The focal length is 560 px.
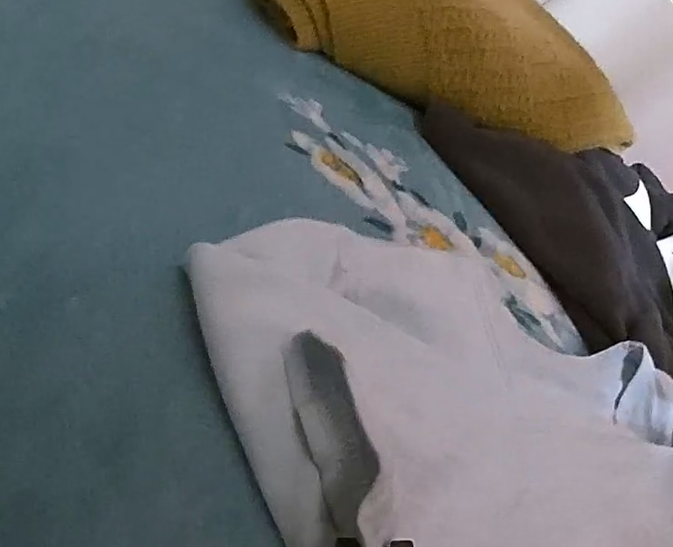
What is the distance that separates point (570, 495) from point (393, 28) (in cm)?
32.8

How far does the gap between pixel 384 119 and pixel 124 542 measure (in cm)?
33.4

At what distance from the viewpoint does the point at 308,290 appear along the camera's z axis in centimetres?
16.8

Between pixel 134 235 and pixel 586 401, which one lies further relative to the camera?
pixel 586 401

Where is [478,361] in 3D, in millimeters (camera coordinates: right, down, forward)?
(57, 35, 219)

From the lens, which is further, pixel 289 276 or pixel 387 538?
pixel 289 276

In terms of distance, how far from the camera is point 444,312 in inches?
8.47

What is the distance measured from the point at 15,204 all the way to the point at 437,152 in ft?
1.041

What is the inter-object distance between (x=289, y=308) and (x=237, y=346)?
2.2 centimetres

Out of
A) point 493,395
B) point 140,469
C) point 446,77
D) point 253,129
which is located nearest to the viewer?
point 140,469

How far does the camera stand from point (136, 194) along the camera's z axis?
172mm

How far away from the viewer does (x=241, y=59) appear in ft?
0.985

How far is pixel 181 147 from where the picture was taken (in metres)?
0.207

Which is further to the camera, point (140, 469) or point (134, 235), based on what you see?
point (134, 235)

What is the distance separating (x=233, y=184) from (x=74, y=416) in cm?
12.2

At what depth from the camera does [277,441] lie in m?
0.131

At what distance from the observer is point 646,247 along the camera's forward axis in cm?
44.5

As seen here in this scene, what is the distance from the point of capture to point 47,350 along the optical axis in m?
0.116

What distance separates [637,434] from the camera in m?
0.294

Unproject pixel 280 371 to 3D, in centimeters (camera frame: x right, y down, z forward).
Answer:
(-1.4, 2.5, 14.2)

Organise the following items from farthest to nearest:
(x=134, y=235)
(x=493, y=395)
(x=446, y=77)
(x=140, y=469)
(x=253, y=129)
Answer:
(x=446, y=77) > (x=253, y=129) > (x=493, y=395) > (x=134, y=235) > (x=140, y=469)

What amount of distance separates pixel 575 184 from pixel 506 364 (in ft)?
0.756

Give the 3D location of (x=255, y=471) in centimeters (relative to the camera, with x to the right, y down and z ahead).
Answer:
(-2.0, 4.7, 12.8)
